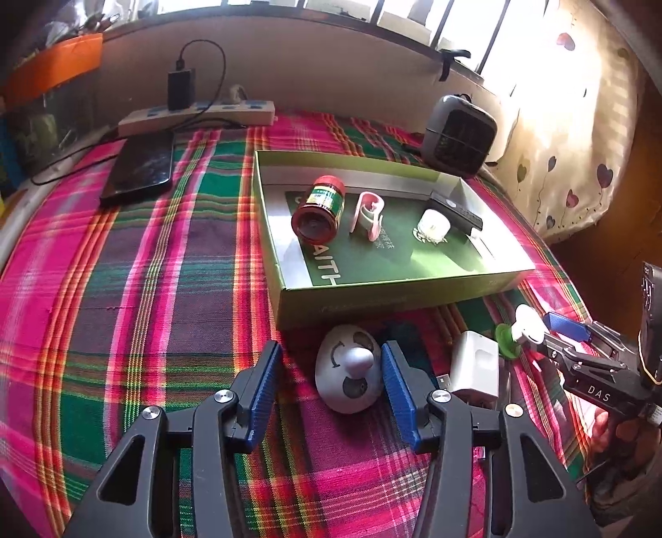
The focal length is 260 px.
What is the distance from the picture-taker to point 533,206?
459 mm

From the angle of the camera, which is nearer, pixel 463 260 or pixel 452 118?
pixel 463 260

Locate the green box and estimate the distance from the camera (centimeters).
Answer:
(396,296), 13.6 centimeters

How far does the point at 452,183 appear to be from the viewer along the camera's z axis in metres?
0.269

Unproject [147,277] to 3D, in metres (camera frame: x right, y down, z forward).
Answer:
(-0.114, -0.003, 0.131)

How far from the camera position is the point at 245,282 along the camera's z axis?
0.481 feet

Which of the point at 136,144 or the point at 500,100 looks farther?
the point at 500,100

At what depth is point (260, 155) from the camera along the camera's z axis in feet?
0.613

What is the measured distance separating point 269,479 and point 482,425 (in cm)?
9.0

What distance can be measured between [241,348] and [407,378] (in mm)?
82

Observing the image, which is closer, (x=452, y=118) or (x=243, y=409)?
(x=243, y=409)

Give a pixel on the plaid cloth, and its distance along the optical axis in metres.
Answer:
[165,289], 0.130 metres

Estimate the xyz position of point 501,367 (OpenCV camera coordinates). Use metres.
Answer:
(0.118, 0.059, 0.139)

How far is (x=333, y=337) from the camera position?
0.119 meters

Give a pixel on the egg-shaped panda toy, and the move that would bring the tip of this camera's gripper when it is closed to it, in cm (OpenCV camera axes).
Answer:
[348,369], offset (0.9, 0.4, -2.4)

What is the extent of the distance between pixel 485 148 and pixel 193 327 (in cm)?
45.3

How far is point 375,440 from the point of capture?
0.108 m

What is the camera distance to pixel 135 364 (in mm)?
99

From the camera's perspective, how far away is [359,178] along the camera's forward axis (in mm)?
232

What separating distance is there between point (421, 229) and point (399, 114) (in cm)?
38.7
